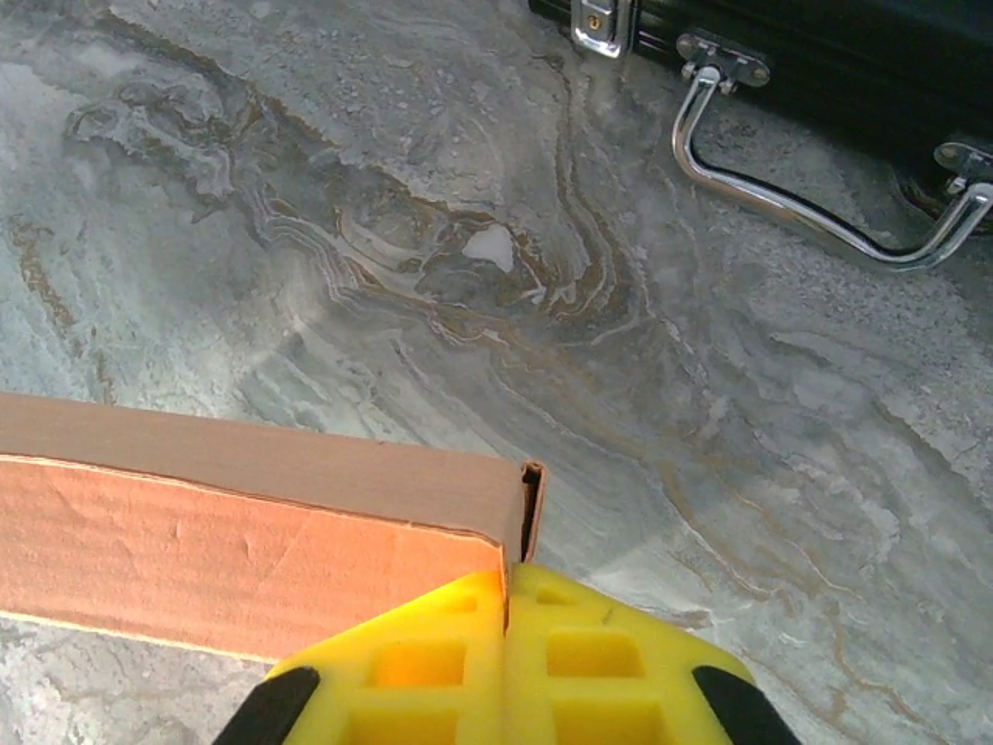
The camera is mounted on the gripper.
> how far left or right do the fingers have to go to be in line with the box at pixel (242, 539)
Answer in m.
0.042 left
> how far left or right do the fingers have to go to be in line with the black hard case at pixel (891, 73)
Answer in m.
0.121 right
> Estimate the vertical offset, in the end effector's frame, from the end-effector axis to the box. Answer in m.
0.007 up
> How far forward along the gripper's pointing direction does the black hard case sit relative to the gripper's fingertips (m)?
0.138
